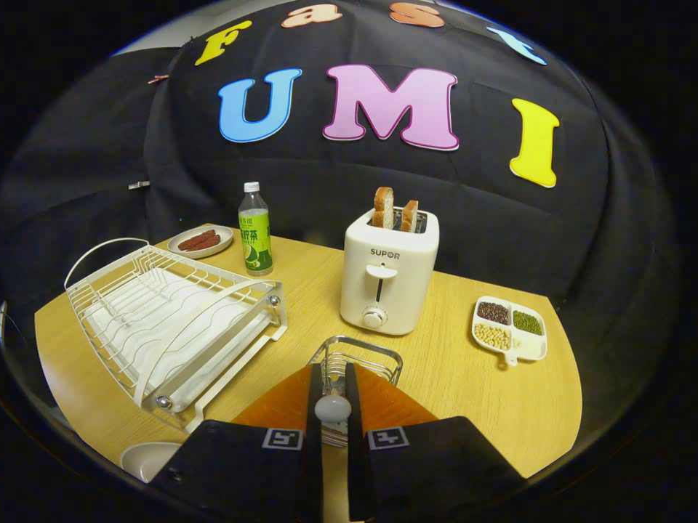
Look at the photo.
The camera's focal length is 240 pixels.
Pick the nearer of the spot at pixel (273, 203) and the spot at pixel (432, 340). Answer: spot at pixel (432, 340)
The spot at pixel (271, 323) is how far from the camera (meters)? Answer: 0.331
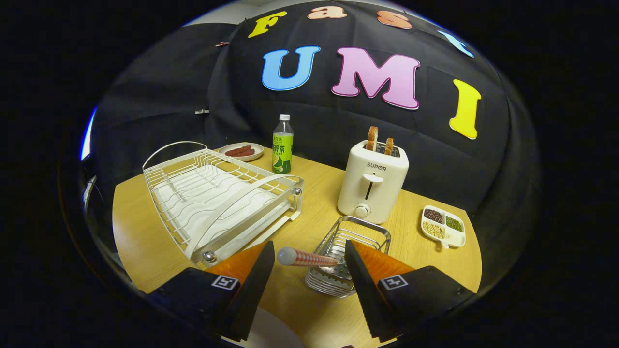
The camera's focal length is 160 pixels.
Pick the nearer of the bottle seen at (282, 145) and the rack seen at (217, 198). Answer: rack
The tray seen at (443, 225) is how far from the camera (meters)? Answer: 0.285
